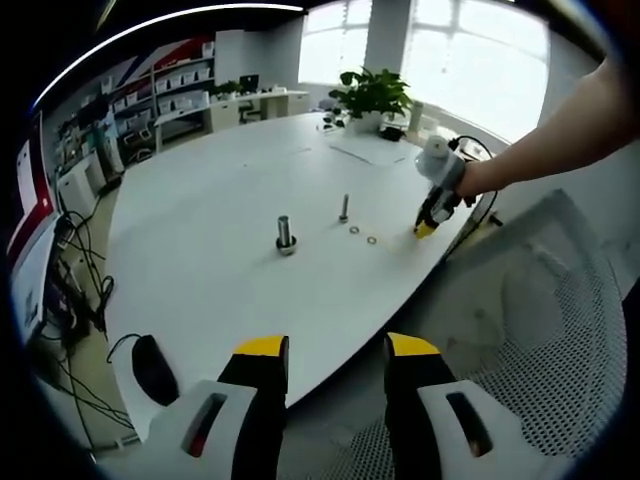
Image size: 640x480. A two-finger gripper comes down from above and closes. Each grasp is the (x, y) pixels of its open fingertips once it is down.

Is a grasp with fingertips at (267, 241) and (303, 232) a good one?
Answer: Yes

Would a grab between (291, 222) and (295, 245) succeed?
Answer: Yes

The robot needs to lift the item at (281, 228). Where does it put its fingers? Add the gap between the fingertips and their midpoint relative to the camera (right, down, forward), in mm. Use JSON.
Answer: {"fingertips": [[274, 236], [295, 231]], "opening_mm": 35, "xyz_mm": [-78, -15, 340]}

